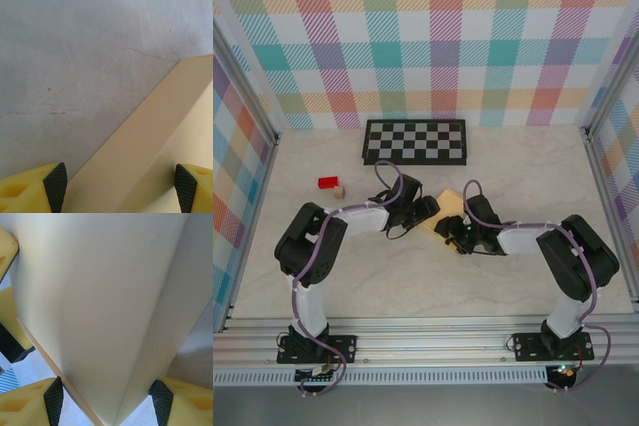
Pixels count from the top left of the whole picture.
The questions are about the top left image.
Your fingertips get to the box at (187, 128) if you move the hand 39 mm to the right, 18 mm up and 15 mm forward.
